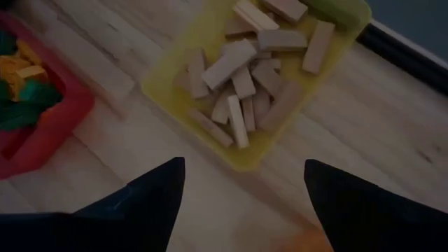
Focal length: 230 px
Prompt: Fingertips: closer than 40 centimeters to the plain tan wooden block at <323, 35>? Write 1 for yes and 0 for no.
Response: 1

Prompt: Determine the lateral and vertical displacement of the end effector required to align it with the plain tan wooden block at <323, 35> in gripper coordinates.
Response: right: 12.6 centimeters and up: 6.5 centimeters

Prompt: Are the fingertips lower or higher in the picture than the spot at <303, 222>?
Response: higher

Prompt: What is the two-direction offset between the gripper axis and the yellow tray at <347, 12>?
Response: right: 14.5 centimeters and up: 9.1 centimeters

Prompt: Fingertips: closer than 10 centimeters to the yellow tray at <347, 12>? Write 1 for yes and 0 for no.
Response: 0

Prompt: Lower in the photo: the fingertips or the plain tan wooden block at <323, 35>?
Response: the fingertips

